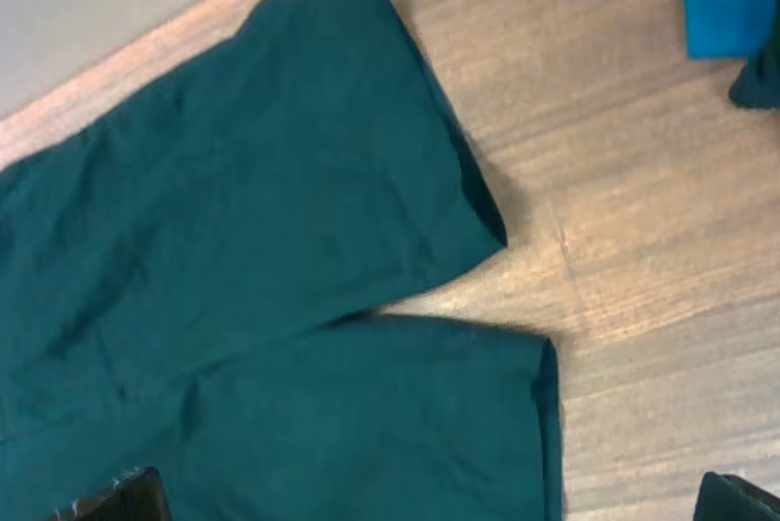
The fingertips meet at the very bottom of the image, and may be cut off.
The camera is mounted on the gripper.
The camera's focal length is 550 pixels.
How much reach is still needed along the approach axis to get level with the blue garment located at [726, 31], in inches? 11.8 inches along the approach axis.
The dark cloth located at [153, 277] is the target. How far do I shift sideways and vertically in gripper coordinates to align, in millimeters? Go 239 millimeters left and 100 millimeters down.
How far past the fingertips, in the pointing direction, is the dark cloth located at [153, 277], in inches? Roughly 13.3 inches ahead of the tips.
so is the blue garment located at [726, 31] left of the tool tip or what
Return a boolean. false
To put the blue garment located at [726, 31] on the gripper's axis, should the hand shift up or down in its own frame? It's up in the gripper's frame.
